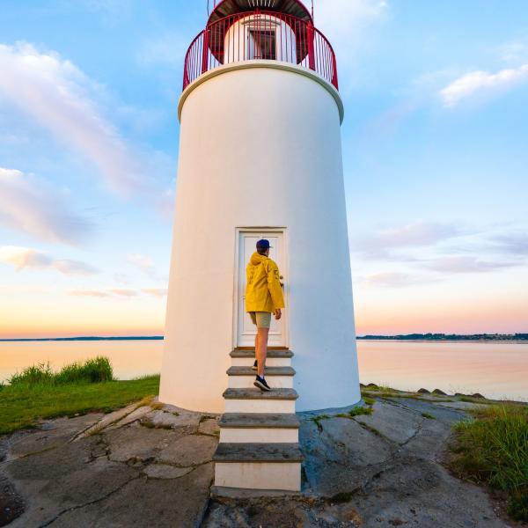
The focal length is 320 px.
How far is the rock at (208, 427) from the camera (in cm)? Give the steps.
Opposite edges: (198, 427), (219, 427)
Actual size: about 27.2 cm
Size in pixels = 219 - 198 = 21 px
Depth = focal length * actual size / size in pixels = 320 * 27.2 / 21 = 414.5 cm
